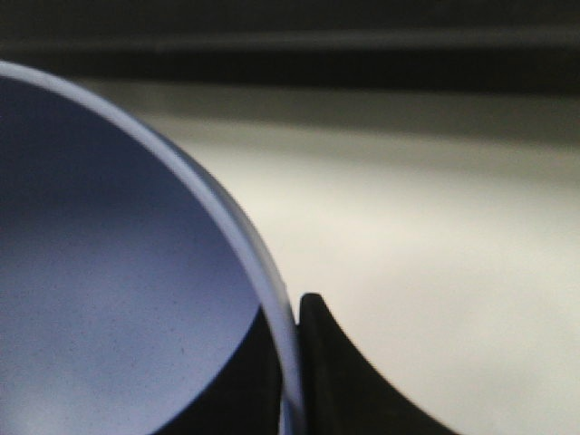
the point at 21,407 distance to camera (centimeters): 15.1
depth margin the point at 467,301 over the point at 136,273 (centimeters): 14.2
more remote of the point at 166,32 and the point at 30,399: point at 166,32
